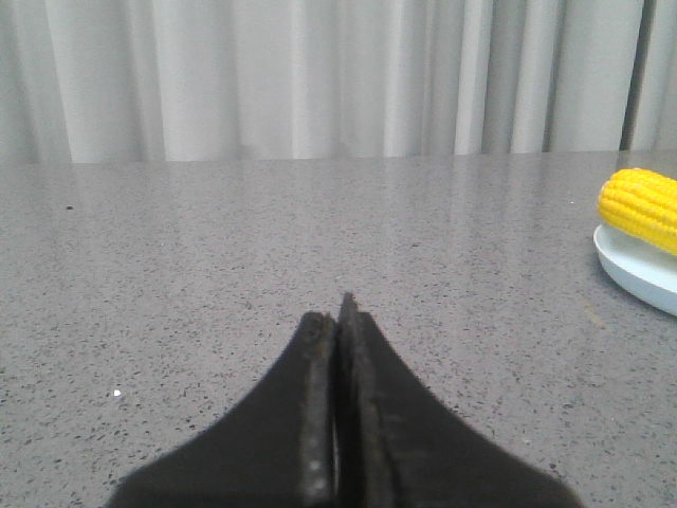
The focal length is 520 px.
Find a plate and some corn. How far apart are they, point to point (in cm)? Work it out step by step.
Plate: at (636, 259), depth ≈ 38.6 cm
Corn: at (638, 200), depth ≈ 37.4 cm
Offset in the image plane ≈ 4.3 cm
Depth offset = 38.6 - 37.4 = 1.2 cm
Distance = sqrt(offset in the image plane^2 + depth offset^2) = sqrt(4.3^2 + 1.2^2) = 4.5 cm
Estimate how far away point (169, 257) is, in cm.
41.7
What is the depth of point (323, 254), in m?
0.415
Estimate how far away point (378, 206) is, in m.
0.530
